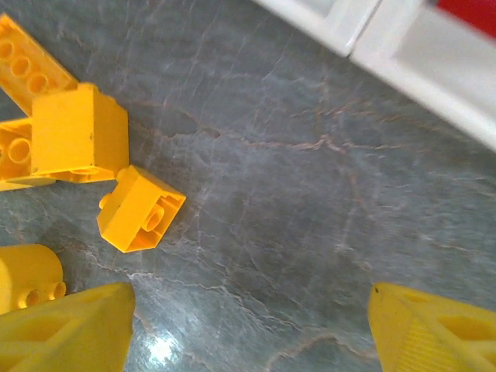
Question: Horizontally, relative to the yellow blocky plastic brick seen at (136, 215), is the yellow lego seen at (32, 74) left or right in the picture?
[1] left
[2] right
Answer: 1

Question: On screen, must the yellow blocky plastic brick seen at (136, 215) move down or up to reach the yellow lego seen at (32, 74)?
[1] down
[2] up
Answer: 2

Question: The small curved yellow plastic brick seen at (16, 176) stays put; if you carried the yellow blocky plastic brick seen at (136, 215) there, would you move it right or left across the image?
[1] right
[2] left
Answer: 2

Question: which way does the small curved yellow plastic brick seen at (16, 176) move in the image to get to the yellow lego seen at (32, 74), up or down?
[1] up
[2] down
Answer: 1

